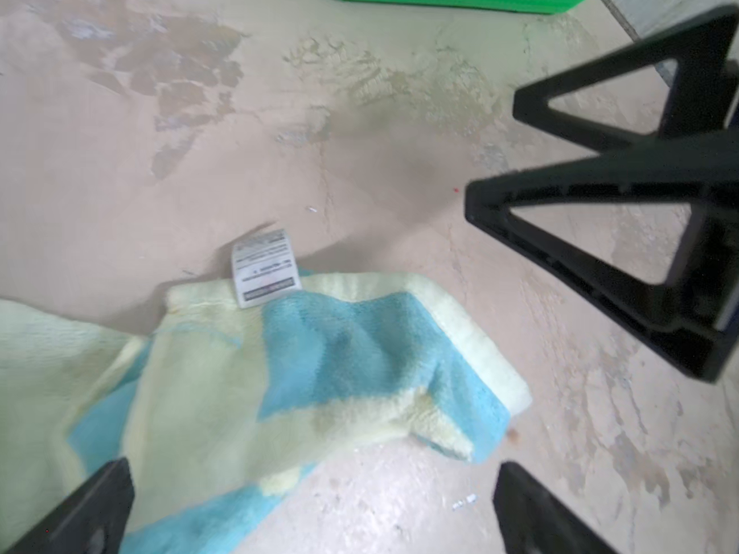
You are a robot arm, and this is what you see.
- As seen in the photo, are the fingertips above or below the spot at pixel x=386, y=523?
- above
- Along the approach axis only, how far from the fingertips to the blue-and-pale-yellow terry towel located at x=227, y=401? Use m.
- 0.040 m
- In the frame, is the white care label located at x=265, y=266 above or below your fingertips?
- above
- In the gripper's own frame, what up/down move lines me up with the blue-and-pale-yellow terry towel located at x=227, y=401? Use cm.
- down 3.2 cm
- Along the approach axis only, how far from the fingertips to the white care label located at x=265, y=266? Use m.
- 0.097 m
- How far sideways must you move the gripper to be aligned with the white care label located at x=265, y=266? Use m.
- left 0.022 m
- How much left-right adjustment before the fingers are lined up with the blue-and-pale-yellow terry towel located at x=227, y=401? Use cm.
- left 3.1 cm
